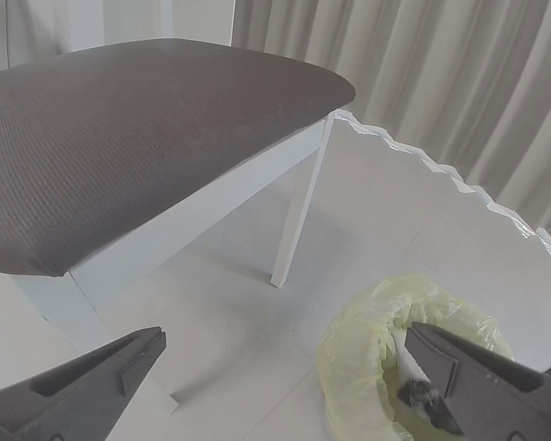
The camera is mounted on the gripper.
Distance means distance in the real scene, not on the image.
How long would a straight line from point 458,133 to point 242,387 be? Estimated: 132.7 cm.
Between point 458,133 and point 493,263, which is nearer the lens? Point 493,263, it seems.
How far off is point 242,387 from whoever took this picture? 42.0 cm.
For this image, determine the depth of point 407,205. Maybe 90.8 cm.
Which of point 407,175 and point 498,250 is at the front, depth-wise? That's point 498,250.
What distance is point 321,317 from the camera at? Close to 54.7 cm.
